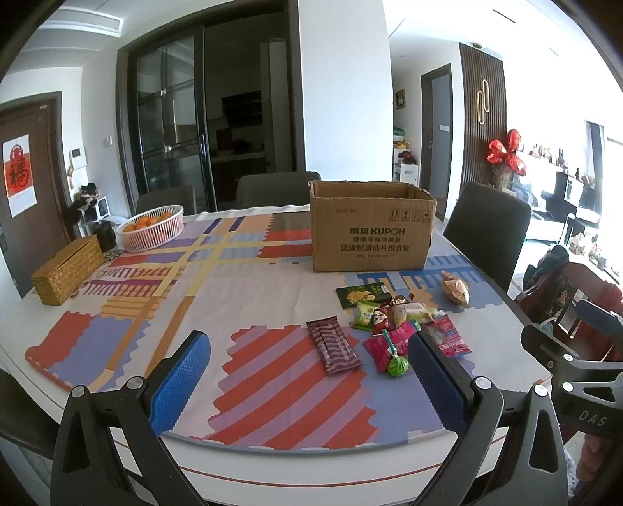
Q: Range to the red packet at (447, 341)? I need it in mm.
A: 274 mm.
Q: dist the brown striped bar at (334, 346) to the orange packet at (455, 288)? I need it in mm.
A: 228 mm.
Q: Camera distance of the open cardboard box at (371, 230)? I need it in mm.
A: 413 mm.
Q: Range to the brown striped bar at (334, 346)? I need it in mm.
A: 298 mm.
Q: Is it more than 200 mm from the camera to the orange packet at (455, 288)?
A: Yes.
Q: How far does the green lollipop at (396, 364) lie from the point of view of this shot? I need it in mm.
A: 249 mm.
